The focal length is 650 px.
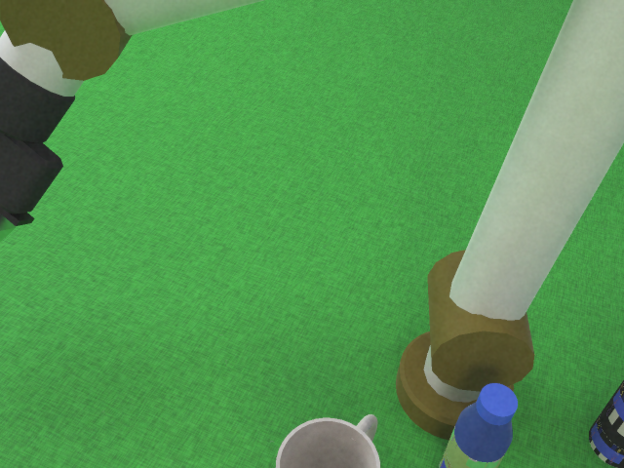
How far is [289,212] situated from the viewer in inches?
33.83

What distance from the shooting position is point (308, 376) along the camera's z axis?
2.225 feet

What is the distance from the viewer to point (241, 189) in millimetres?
886

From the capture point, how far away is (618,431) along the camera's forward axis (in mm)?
587

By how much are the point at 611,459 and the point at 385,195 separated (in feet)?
1.427

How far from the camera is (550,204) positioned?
0.445 meters

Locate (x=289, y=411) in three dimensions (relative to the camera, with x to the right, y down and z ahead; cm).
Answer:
(-2.3, 17.7, 64.8)

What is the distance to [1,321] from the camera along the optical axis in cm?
70.9

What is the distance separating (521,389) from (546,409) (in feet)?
0.104

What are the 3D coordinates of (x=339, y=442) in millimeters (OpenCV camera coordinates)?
(24, 177, 552)

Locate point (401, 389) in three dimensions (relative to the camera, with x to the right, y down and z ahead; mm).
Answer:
(89, 156, 647)

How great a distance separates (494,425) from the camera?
505 mm

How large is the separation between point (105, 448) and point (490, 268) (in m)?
0.388

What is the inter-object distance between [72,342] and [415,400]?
1.182 feet

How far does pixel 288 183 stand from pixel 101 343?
13.15 inches

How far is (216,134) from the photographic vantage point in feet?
3.194

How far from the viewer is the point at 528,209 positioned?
17.93 inches
